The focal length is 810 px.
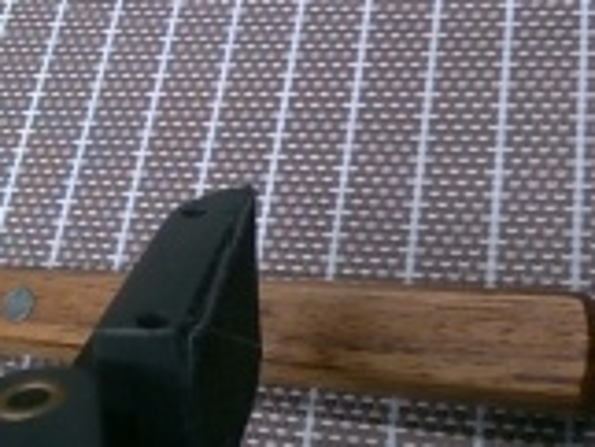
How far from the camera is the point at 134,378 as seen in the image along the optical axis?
7.1 centimetres

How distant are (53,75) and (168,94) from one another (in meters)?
0.03

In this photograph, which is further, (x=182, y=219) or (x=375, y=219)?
(x=375, y=219)

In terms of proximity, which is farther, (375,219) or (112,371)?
(375,219)

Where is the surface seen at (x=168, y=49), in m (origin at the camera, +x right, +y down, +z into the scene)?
(-0.024, -0.033, 0.154)

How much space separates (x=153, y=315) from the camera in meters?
0.07

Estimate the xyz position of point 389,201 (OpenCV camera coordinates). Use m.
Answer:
(0.015, -0.004, 0.131)

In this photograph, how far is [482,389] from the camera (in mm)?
109

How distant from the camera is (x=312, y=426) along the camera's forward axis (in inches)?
4.85

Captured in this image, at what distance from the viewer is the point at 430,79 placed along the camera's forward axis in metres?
0.14

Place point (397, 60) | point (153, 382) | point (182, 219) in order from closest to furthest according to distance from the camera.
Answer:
point (153, 382), point (182, 219), point (397, 60)

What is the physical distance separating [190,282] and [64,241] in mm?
75

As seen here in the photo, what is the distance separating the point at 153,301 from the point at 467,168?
2.71 inches

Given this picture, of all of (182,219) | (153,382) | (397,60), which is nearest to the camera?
(153,382)

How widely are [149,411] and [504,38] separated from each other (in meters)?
0.09

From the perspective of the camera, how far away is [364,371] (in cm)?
11.5

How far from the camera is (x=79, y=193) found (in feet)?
0.49

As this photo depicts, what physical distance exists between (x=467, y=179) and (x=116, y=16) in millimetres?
78

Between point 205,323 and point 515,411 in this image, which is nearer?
point 205,323

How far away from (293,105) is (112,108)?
0.04m

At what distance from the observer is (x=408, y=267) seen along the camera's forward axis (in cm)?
12.7

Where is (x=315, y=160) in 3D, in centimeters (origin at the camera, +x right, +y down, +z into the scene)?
(0.3, -1.1, 13.8)

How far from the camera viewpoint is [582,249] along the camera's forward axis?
120 mm
